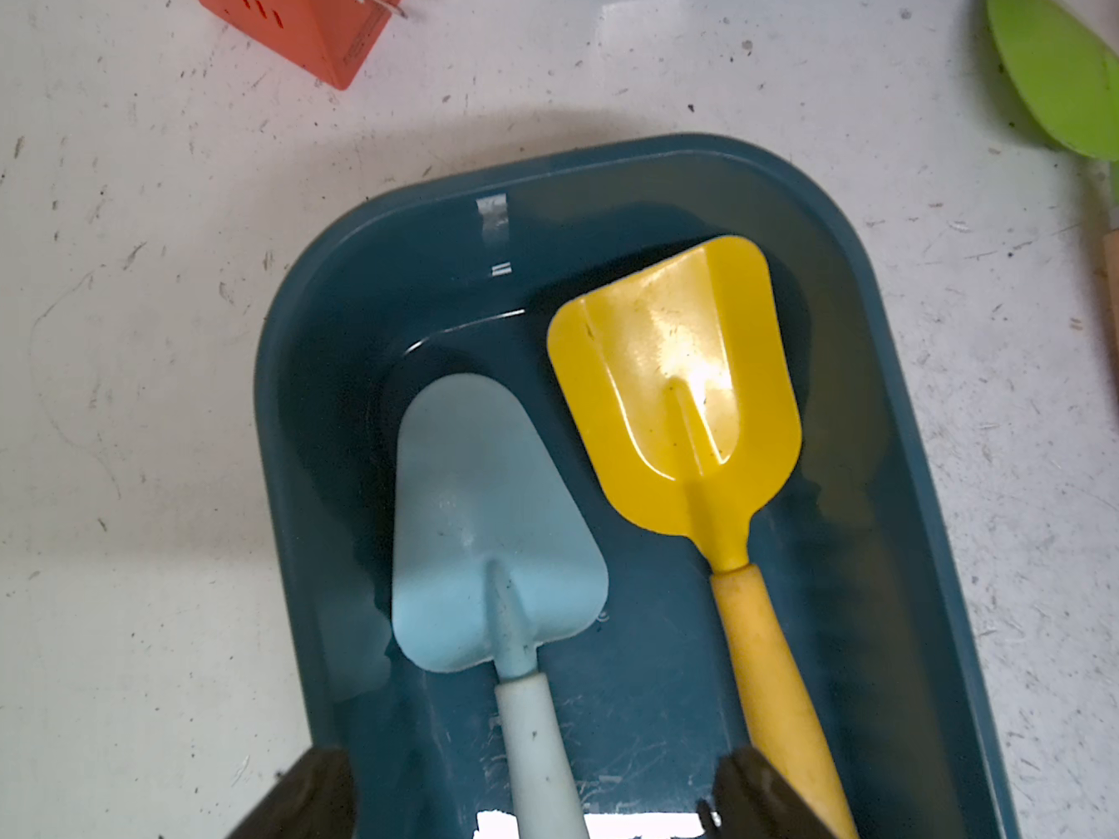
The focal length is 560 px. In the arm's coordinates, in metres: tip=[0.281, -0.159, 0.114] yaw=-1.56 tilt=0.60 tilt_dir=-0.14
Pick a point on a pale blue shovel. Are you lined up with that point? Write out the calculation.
Pale blue shovel: pixel (489, 526)
Where the gripper would land if it went straight down: (505, 658)
Gap right in the picture ≈ -0.006 m
Gap up in the picture ≈ 0.040 m
Picture right, in the arm's axes = (cos(yaw), sin(yaw)) = (cos(-1.56), sin(-1.56)) = (0.011, -1.000)
Picture up, in the arm's axes = (-sin(yaw), cos(yaw)) = (1.000, 0.011)
Move = gap right × picture right + gap up × picture up = -0.006 × (0.011, -1.000) + 0.040 × (1.000, 0.011) = (0.040, 0.006) m
Goal = tip + move = (0.281, -0.159) + (0.040, 0.006) = (0.321, -0.153) m
Length of the move = √(0.040² + 0.006²) = 0.040 m
Lined up (within 0.02 m)? 0.040 ≥ 0.02, so no
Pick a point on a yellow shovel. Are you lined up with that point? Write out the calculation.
Yellow shovel: pixel (680, 378)
Where the gripper would land if it went straight down: (505, 658)
Gap right in the picture ≈ 0.057 m
Gap up in the picture ≈ 0.085 m
Picture right, in the arm's axes = (cos(yaw), sin(yaw)) = (cos(-1.56), sin(-1.56)) = (0.011, -1.000)
Picture up, in the arm's axes = (-sin(yaw), cos(yaw)) = (1.000, 0.011)
Move = gap right × picture right + gap up × picture up = 0.057 × (0.011, -1.000) + 0.085 × (1.000, 0.011) = (0.086, -0.056) m
Goal = tip + move = (0.281, -0.159) + (0.086, -0.056) = (0.367, -0.215) m
Length of the move = √(0.086² + (-0.056)²) = 0.103 m
Lined up (within 0.02 m)? 0.103 ≥ 0.02, so no
